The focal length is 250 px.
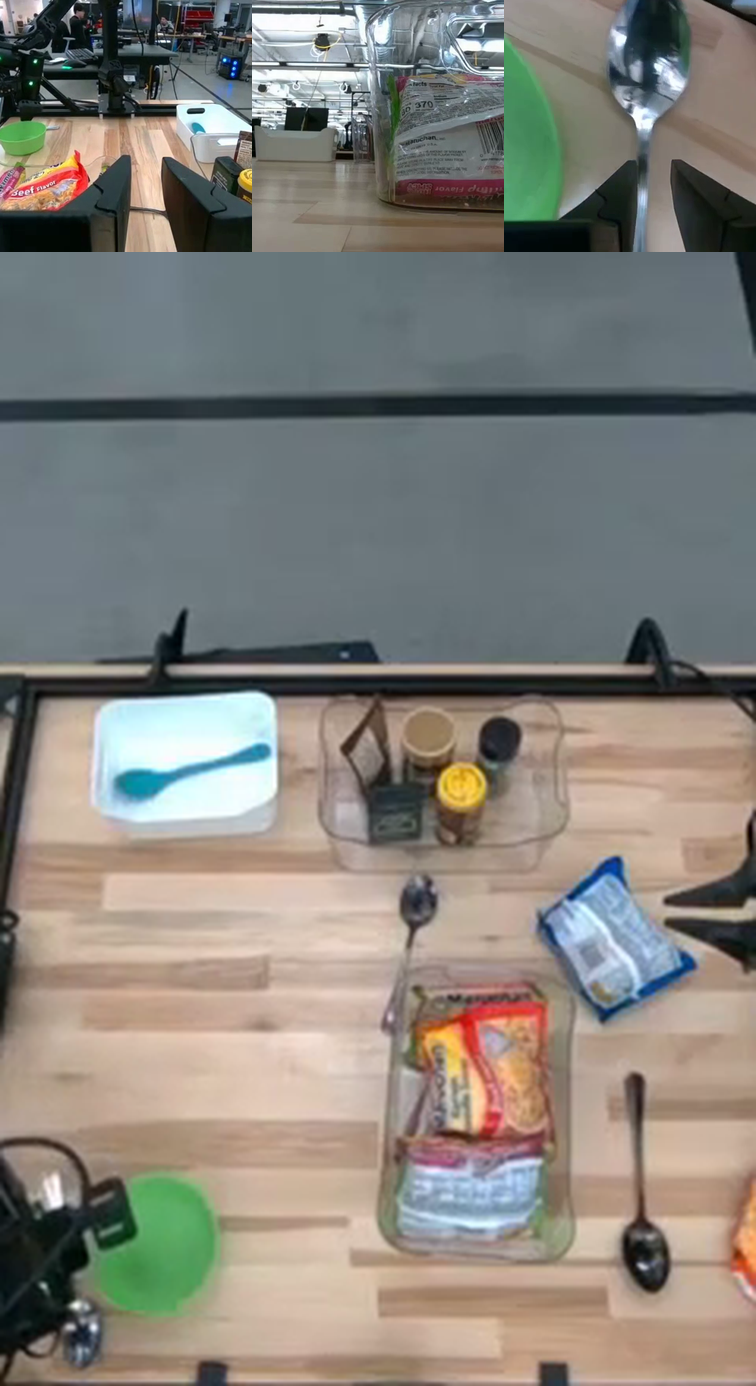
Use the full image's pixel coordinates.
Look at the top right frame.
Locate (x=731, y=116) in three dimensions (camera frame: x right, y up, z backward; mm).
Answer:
(52, 5, -126)

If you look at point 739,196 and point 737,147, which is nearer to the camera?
point 739,196

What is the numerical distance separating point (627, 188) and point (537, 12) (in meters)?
0.10

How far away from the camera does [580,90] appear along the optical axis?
4.92 inches

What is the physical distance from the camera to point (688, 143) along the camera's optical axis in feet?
0.41

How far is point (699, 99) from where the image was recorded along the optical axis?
0.12 meters

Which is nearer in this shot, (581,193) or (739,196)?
(739,196)

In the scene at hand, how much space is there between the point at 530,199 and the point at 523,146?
27 millimetres

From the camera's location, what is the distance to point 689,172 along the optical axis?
0.296 feet

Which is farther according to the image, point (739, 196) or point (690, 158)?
point (690, 158)

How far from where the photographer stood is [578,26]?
12.3 cm

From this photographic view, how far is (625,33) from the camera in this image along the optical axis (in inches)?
4.45

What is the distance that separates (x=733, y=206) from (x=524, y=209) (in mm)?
104

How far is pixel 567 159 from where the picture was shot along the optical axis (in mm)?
127

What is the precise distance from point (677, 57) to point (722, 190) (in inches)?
2.54

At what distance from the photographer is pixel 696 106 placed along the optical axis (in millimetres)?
126

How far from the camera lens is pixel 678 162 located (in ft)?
0.34

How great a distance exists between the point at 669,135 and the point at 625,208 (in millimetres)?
68

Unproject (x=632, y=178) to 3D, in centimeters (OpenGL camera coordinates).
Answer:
(0.1, -1.8, -8.6)

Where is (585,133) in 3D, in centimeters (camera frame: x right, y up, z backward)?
(-2.3, -0.4, -12.6)

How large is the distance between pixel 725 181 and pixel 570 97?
0.09 meters
